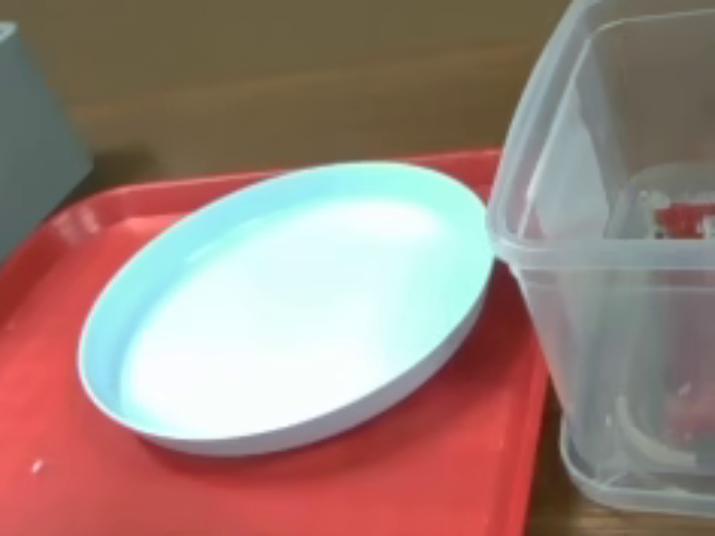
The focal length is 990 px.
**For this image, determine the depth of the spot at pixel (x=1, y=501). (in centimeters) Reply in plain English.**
The depth of the spot at pixel (x=1, y=501) is 39.5 cm.

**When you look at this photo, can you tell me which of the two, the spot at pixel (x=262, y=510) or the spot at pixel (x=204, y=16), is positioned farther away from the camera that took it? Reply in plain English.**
Between the spot at pixel (x=262, y=510) and the spot at pixel (x=204, y=16), the more distant from the lens is the spot at pixel (x=204, y=16).

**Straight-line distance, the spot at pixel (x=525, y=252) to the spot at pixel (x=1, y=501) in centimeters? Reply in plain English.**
Going straight from the spot at pixel (x=525, y=252) to the spot at pixel (x=1, y=501) covers 24.4 cm.

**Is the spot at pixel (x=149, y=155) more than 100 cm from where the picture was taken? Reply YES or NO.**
NO

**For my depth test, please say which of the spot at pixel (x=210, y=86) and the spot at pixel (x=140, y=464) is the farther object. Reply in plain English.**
Between the spot at pixel (x=210, y=86) and the spot at pixel (x=140, y=464), the object deeper in the scene is the spot at pixel (x=210, y=86).

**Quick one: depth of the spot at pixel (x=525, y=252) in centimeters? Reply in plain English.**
The range from the camera to the spot at pixel (x=525, y=252) is 26.0 cm.

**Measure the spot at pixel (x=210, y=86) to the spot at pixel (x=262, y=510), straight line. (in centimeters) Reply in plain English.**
Taking depth into account, the spot at pixel (x=210, y=86) and the spot at pixel (x=262, y=510) are 40.8 cm apart.

